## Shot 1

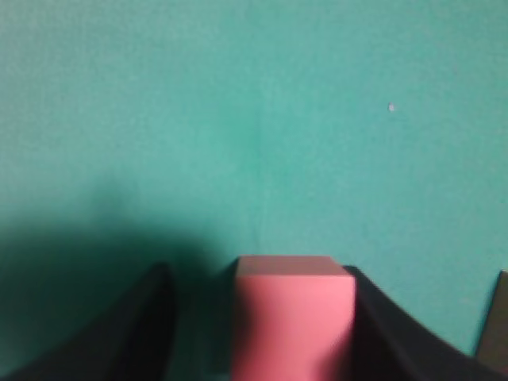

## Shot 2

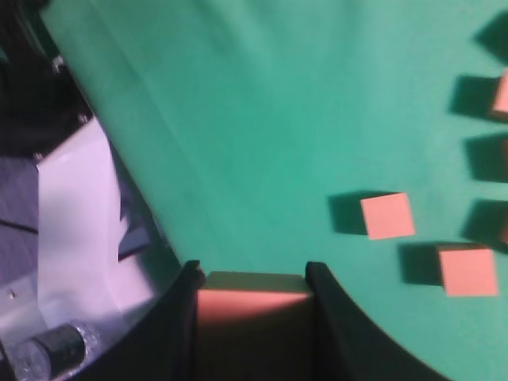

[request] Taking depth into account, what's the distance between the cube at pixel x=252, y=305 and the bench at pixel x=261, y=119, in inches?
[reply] 10.5
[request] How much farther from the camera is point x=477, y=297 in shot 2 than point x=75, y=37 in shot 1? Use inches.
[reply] 6.2
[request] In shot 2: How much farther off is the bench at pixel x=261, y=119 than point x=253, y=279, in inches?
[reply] 9.5
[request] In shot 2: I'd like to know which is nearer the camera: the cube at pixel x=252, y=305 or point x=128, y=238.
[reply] cube at pixel x=252, y=305
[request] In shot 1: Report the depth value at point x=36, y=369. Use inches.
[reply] 2.7
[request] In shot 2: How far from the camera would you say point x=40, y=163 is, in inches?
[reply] 17.1
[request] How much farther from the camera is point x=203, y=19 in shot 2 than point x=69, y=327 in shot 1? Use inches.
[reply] 9.9
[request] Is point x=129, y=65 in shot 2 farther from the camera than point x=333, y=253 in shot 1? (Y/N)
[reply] Y
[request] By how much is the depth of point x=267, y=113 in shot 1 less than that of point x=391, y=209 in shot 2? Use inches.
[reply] 6.2
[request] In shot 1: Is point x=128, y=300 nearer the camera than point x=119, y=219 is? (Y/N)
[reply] Y
